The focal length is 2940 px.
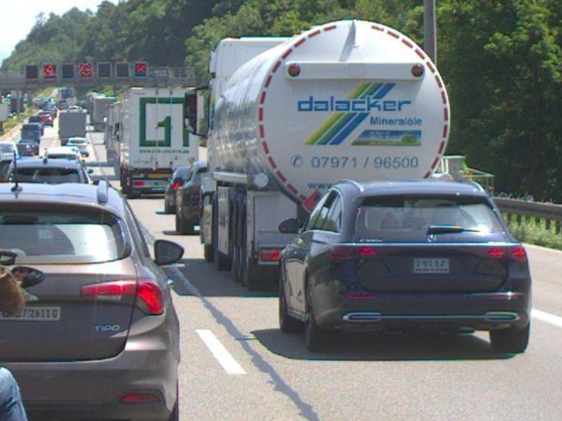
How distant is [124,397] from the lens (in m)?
14.8

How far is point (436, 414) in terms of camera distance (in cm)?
1888

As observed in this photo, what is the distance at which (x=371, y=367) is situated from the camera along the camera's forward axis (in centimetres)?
2328

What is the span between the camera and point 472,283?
24.1 metres

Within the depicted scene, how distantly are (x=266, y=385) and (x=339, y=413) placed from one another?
2.10m

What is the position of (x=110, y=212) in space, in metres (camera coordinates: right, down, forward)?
(-0.88, 0.01, 15.20)

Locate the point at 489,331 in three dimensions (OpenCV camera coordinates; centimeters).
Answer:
(176, 102, 2486)

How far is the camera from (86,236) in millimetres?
14981

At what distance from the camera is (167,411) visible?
14.8m

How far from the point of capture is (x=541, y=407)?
19.5 metres

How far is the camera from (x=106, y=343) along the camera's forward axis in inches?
585

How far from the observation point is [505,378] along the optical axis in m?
22.6

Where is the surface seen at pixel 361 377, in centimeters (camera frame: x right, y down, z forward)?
(60, 125, 2199)

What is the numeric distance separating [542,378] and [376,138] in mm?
13822
